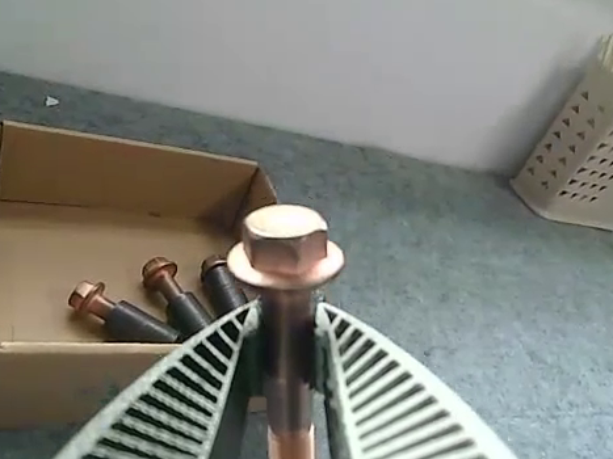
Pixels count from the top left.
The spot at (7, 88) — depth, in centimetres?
42.7 cm
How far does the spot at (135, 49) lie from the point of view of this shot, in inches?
18.0 in
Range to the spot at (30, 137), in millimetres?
315 mm
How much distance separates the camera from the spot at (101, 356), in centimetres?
22.7 cm
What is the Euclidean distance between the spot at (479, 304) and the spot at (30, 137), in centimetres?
33.5 cm
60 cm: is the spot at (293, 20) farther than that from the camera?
no
